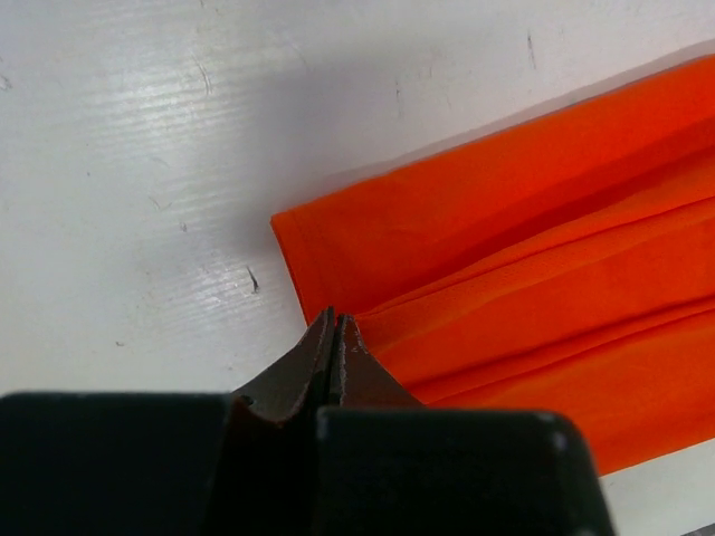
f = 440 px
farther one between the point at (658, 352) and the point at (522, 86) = the point at (658, 352)
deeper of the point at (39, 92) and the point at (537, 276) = the point at (537, 276)
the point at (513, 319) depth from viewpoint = 9.2 in
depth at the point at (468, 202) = 8.0 in
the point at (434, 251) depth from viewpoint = 8.2 in
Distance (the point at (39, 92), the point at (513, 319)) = 9.3 in
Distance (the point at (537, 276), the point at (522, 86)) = 3.6 in
